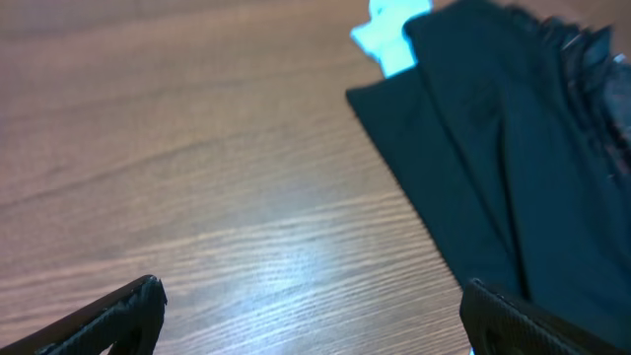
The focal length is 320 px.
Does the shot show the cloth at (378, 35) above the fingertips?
Yes
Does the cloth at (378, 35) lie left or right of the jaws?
Right
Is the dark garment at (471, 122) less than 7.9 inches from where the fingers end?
No
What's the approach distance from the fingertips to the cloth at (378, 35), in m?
~0.435 meters
